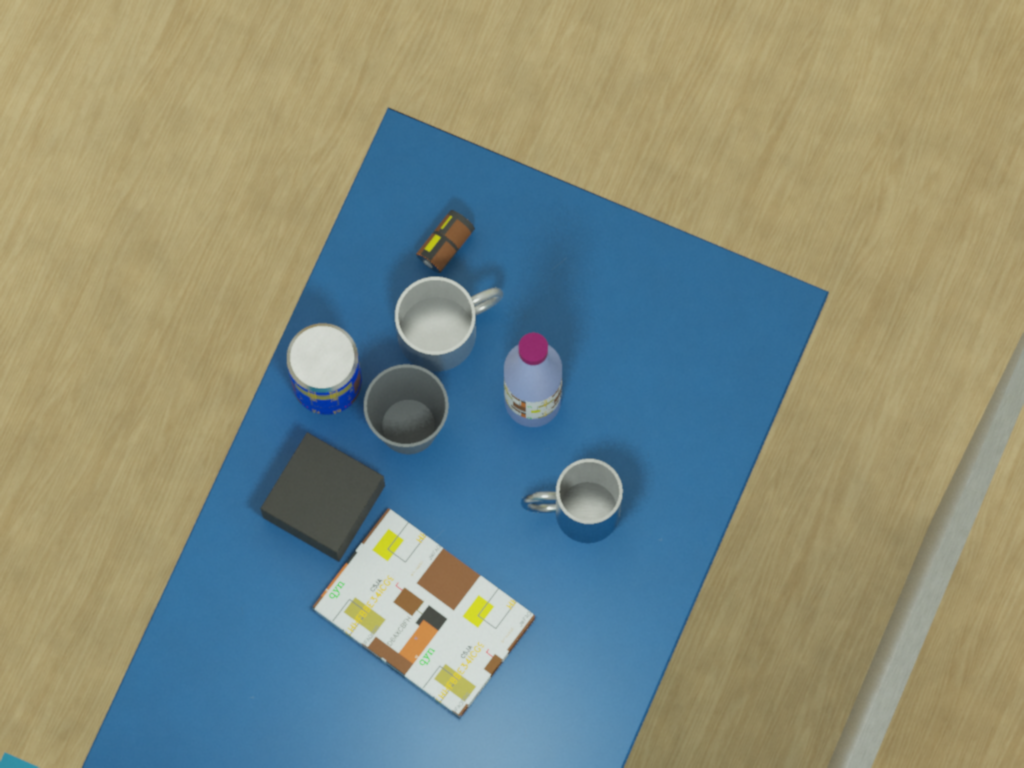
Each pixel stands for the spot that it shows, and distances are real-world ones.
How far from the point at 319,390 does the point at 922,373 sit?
1232 mm

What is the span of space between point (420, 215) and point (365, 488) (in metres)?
0.319

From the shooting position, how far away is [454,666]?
422.6 cm

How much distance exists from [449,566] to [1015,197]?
1.306 m

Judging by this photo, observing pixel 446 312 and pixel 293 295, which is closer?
pixel 446 312

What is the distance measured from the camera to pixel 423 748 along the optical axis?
4.226m

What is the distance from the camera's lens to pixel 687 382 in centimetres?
431.6

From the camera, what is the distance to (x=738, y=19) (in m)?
5.311

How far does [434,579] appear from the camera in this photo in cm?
424.8

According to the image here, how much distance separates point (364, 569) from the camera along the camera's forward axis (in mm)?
4250

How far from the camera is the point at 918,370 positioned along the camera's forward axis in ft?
17.064

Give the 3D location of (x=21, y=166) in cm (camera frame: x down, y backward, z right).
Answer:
(-28.2, -526.7, -63.5)

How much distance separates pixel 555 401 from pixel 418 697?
0.340 m

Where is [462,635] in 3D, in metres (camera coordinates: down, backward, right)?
(0.262, -4.234, -0.052)

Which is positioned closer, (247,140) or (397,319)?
(397,319)

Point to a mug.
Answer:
[582, 501]

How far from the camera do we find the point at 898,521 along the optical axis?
16.914 ft

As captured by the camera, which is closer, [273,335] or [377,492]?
[377,492]

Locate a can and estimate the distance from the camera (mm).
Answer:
(324,369), 4207 mm
